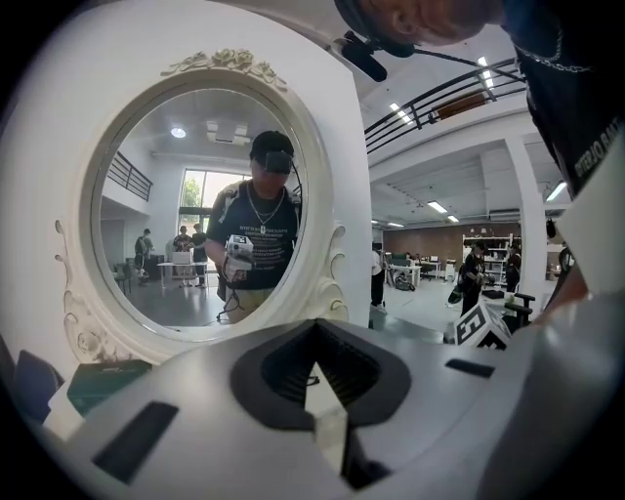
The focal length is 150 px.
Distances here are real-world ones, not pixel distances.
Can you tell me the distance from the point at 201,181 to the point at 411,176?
314.1 centimetres

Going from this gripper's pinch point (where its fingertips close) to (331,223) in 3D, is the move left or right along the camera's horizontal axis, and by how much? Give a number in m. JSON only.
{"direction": "right", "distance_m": 0.032}

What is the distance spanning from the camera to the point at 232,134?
0.243m

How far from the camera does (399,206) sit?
13.438 feet

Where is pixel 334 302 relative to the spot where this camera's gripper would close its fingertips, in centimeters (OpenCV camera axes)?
(4.3, 6.9, 22.0)

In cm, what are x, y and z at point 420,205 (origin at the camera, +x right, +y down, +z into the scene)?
(331.1, -136.0, 385.5)

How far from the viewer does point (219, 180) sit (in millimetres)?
246

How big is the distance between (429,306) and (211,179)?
4369 mm

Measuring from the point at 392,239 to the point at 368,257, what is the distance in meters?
6.168

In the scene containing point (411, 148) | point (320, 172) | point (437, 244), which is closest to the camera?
point (320, 172)

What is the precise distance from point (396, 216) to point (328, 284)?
19.145 ft

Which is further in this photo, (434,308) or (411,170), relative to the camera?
(434,308)

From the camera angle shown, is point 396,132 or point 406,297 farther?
point 406,297

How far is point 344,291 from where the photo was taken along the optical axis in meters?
0.386

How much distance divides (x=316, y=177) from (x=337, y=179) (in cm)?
9.4

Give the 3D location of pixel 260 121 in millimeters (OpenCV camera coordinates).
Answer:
(-116, -284, 256)

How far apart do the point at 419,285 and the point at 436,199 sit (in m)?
3.175

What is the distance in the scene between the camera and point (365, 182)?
0.440m

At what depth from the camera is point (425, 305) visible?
3030mm

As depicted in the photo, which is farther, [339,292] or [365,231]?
[365,231]

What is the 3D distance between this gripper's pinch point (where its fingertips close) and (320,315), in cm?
22.6

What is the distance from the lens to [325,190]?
11.83 inches

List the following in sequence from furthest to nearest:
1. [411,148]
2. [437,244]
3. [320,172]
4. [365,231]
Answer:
[437,244] > [411,148] > [365,231] > [320,172]

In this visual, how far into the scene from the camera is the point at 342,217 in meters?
0.372

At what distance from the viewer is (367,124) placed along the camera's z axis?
11.387ft

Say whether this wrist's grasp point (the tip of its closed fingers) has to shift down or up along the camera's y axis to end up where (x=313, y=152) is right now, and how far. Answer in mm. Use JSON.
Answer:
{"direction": "up", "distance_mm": 261}

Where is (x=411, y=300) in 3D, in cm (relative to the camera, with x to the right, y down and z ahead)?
(269.4, 138.0, 346.9)
